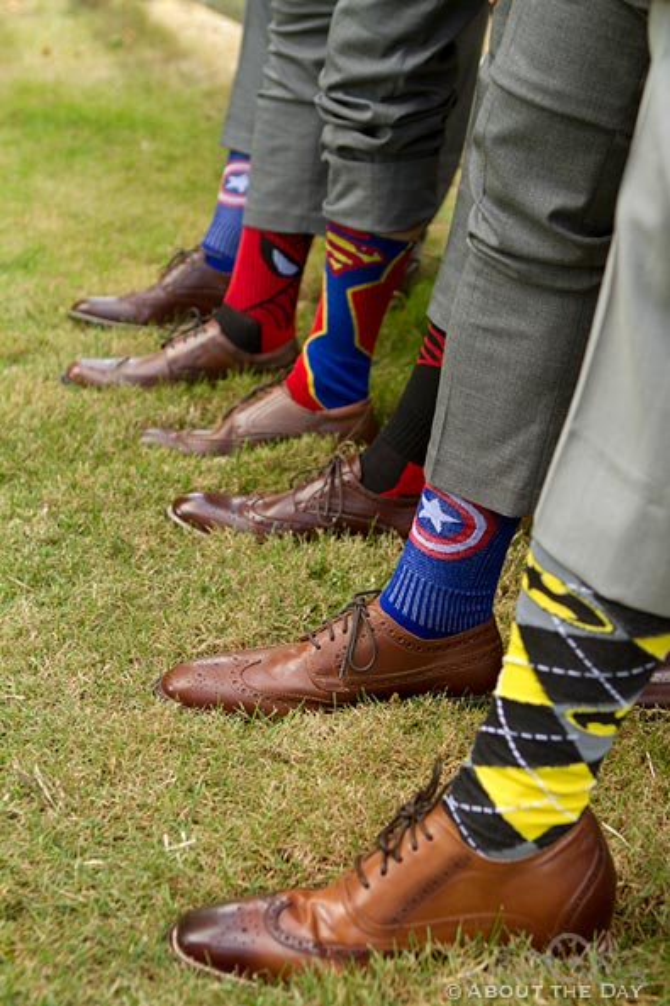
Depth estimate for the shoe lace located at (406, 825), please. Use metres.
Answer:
roughly 1.22 metres
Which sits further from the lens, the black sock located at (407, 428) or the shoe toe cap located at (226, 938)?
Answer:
the black sock
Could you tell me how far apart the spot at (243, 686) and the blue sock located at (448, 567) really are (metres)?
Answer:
roughly 0.19 metres
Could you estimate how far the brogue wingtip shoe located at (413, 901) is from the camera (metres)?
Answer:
roughly 1.20 metres
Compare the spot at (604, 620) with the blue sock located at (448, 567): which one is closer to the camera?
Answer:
the spot at (604, 620)
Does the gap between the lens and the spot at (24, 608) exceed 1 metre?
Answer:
yes
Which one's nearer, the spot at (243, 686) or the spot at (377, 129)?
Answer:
the spot at (243, 686)
